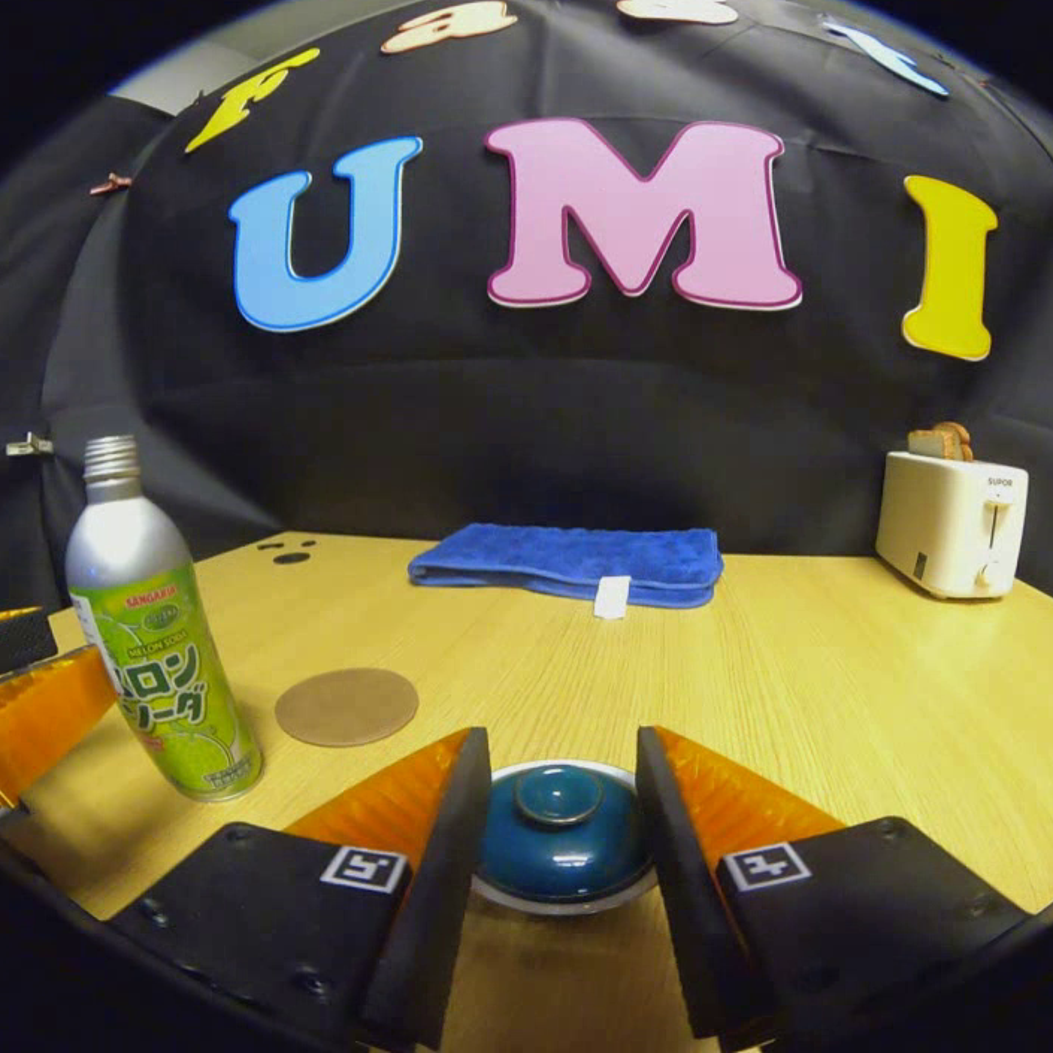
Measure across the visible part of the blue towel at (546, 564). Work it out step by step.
True size ≈ 36.8 cm
Edge pixels: (414, 561), (720, 569)
Apparent size = √((720 − 414)² + (569 − 561)²) = 306 px
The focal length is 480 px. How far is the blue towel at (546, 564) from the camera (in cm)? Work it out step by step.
Distance from the camera = focal length × true size ÷ apparent size = 480 × 36.8 ÷ 306 = 57.7 cm
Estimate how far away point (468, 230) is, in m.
0.486
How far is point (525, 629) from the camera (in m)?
0.431
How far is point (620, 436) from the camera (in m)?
0.602
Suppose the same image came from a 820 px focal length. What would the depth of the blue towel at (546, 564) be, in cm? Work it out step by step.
Distance from the camera = focal length × true size ÷ apparent size = 820 × 36.8 ÷ 306 = 98.6 cm
